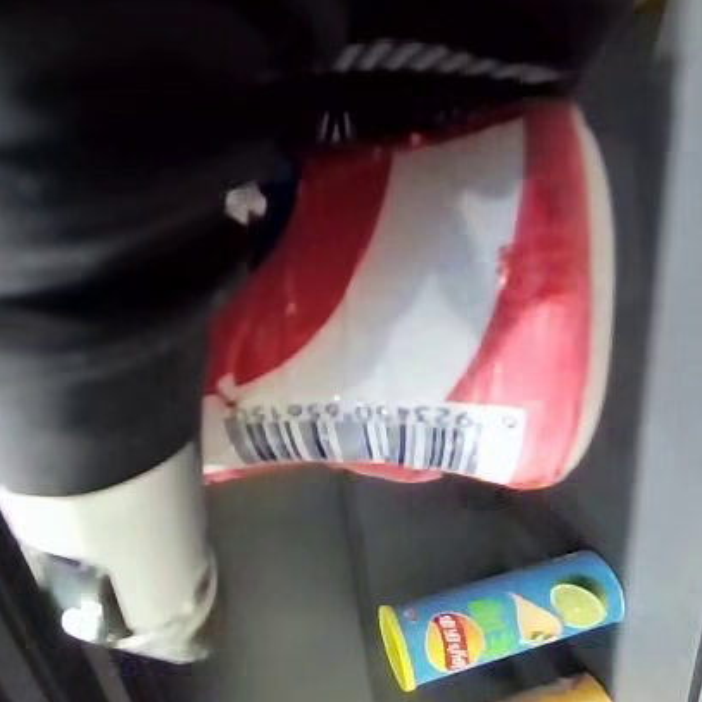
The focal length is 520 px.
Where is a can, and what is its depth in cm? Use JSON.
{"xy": [492, 620], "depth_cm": 46.7}
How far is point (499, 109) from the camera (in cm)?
7.9
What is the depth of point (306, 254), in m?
0.078
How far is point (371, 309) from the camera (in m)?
0.078
